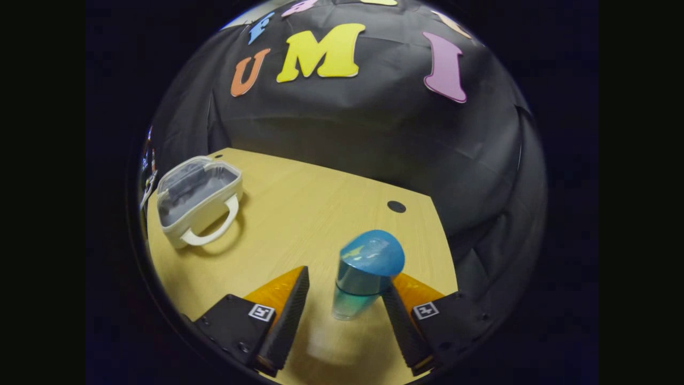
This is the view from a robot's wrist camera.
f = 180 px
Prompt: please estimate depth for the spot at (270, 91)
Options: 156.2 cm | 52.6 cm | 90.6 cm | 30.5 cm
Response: 52.6 cm

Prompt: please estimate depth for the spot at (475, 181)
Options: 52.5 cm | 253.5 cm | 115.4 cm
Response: 52.5 cm

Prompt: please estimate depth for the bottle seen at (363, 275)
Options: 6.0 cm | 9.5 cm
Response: 9.5 cm

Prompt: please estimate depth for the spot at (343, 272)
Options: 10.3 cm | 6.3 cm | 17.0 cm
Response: 10.3 cm

